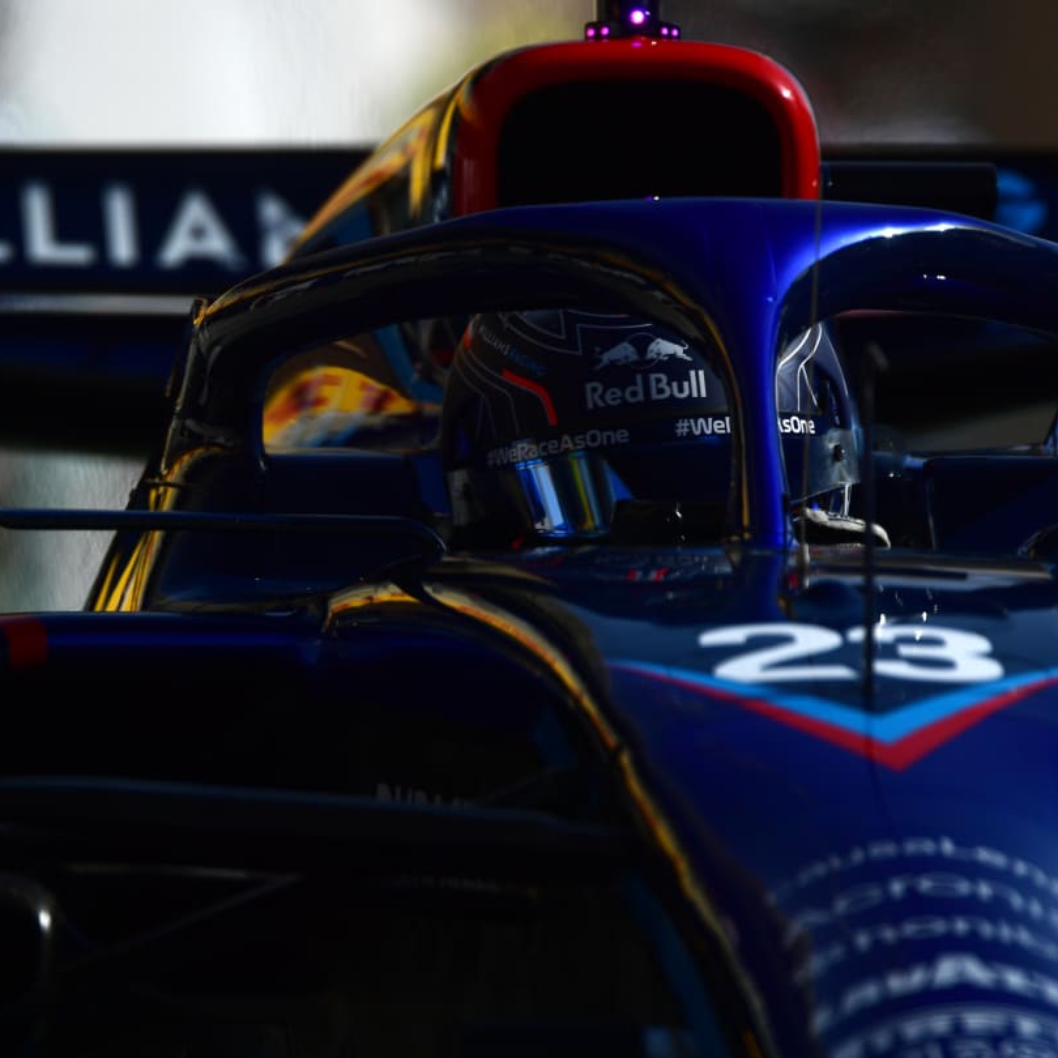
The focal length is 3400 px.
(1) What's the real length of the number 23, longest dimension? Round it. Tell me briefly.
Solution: About 16 centimeters, I think.
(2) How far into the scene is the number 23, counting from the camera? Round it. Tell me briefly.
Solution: 174 centimeters.
